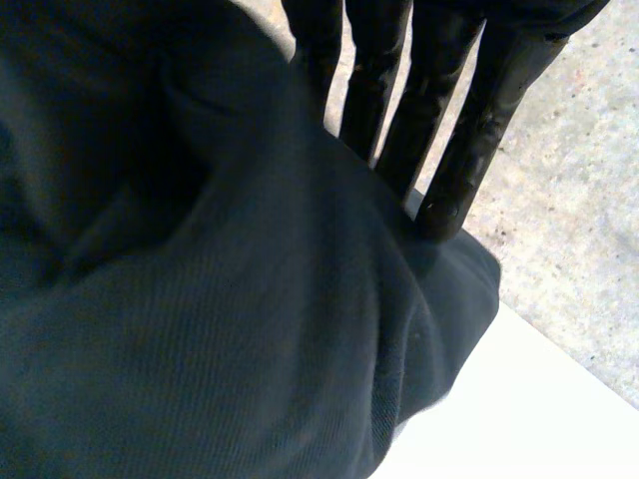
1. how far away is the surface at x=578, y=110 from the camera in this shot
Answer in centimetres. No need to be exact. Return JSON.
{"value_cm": 51}
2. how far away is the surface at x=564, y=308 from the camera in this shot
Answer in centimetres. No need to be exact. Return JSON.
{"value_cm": 52}
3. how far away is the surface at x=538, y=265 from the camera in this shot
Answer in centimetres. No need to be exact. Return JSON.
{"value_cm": 53}
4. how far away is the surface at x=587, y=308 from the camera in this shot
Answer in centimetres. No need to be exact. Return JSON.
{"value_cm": 51}
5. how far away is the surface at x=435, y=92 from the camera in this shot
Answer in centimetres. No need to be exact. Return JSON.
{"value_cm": 12}
